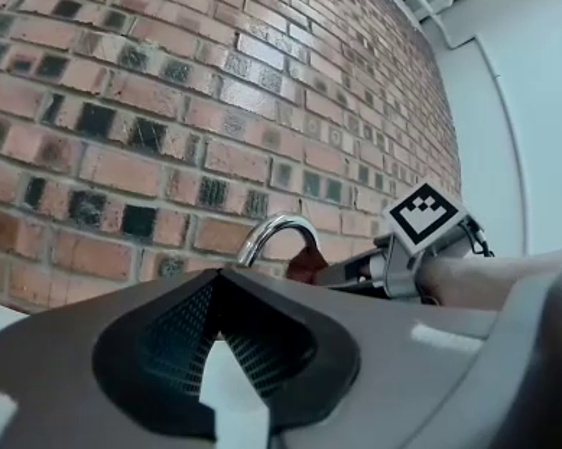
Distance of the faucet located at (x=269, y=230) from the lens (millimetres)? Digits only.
272

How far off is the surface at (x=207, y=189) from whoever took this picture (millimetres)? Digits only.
311

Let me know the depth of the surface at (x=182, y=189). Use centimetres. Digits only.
28.8

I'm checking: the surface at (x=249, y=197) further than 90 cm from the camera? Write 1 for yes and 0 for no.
0

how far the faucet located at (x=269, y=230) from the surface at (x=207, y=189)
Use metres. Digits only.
0.118

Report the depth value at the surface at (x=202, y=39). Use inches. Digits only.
10.8

